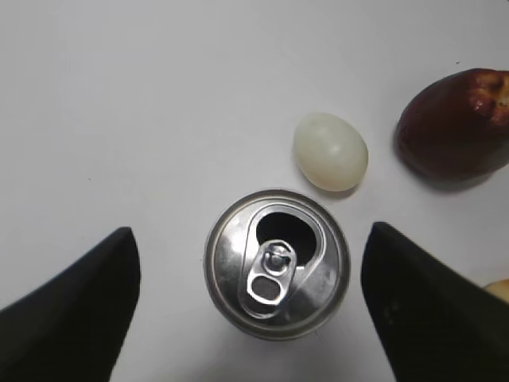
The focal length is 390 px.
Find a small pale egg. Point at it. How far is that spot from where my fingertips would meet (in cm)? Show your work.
Where the fingertips would meet: pixel (252, 258), depth ≈ 12.1 cm
Small pale egg: pixel (330, 152), depth ≈ 22.8 cm
Forward = object depth − fingertip depth = 22.8 − 12.1 = 10.7 cm
Right of the fingertips ≈ 4.5 cm
Down from the fingertips ≈ -4.0 cm
Distance = √(forward² + right² + down²) = √(10.7² + 4.5² + (-4.0)²) = 12.3 cm
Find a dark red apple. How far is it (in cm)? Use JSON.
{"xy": [455, 122], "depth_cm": 21.1}
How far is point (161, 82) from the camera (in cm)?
29.3
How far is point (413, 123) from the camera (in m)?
0.235
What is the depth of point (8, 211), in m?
0.279
